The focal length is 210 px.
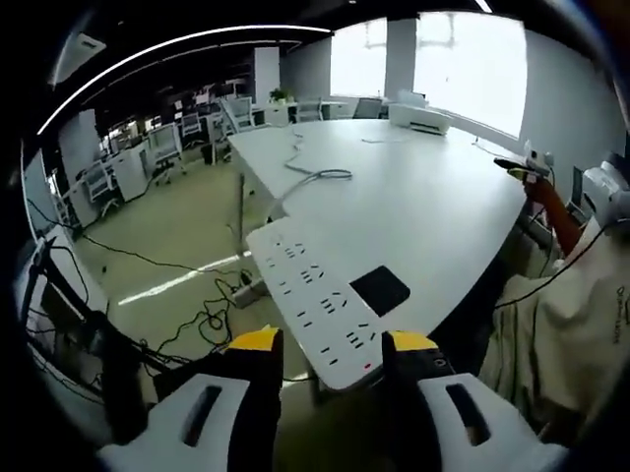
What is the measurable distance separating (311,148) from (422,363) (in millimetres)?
670

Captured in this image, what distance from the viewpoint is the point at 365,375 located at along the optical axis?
13.5 centimetres

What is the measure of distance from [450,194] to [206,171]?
329.5 cm

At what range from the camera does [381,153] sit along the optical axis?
614 millimetres

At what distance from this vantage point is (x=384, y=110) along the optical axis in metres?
2.799

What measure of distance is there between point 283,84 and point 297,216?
650.1cm

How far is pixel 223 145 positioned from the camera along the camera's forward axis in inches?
129.92

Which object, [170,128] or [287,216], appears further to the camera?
[170,128]

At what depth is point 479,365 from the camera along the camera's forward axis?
0.827 feet

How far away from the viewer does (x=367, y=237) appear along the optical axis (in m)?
0.283

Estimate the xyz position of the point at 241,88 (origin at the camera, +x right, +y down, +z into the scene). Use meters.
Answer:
(-2.335, -3.943, 4.158)

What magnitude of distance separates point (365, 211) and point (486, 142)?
2.083 meters

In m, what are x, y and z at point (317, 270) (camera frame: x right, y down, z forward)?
(-0.012, 0.038, 0.219)

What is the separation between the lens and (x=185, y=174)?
270.7cm

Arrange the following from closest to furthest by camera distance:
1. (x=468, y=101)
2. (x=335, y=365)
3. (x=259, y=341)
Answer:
(x=259, y=341) < (x=335, y=365) < (x=468, y=101)

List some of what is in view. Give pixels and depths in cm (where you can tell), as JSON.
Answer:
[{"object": "white bench", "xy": [433, 206], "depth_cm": 35.6}, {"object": "dark flat rectangle", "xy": [380, 290], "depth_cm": 21.3}, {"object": "cable", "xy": [300, 182]}, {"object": "power strip", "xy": [313, 302], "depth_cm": 19.0}]

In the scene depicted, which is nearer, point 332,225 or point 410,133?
point 332,225

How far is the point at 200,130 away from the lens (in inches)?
149.46
